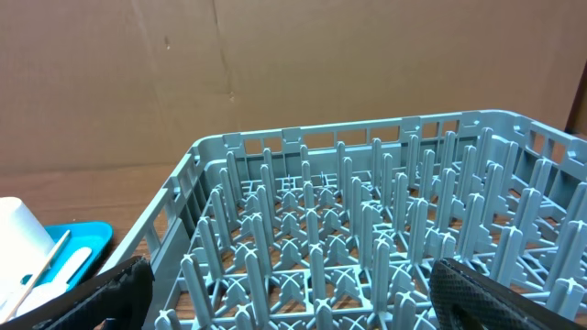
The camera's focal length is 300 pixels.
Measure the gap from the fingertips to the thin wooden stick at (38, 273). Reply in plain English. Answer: 40.1 cm away.
